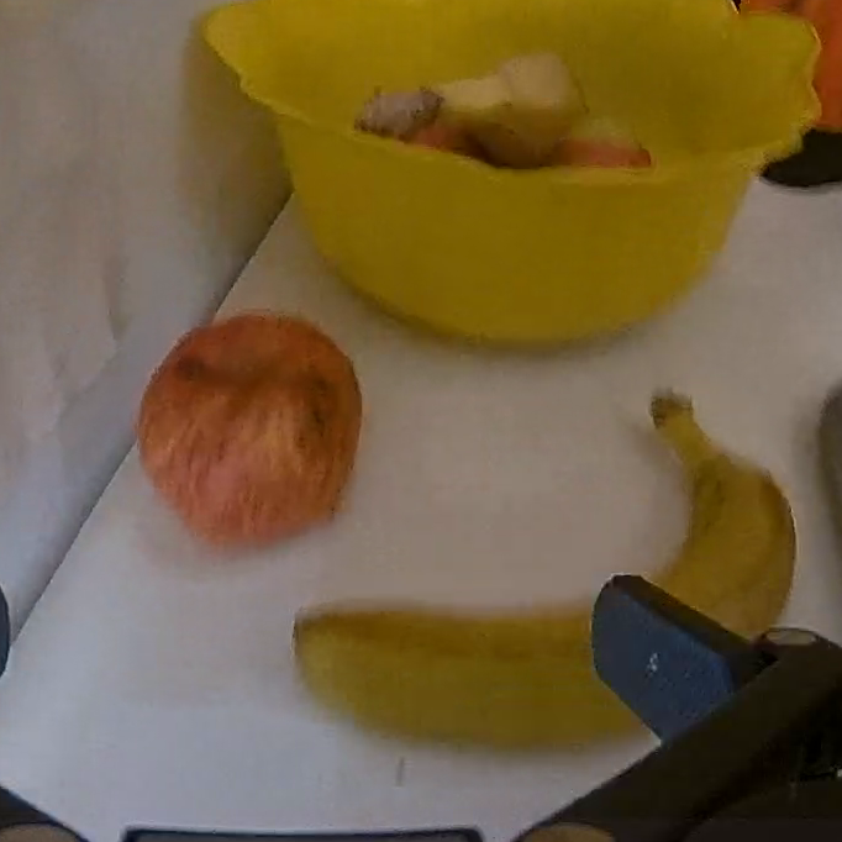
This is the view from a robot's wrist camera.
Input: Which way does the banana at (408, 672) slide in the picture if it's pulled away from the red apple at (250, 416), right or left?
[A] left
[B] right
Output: [B] right
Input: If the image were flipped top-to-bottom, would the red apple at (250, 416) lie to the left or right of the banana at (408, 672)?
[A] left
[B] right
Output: [A] left
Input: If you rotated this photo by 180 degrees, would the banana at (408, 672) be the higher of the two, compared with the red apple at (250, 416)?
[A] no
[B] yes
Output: [B] yes
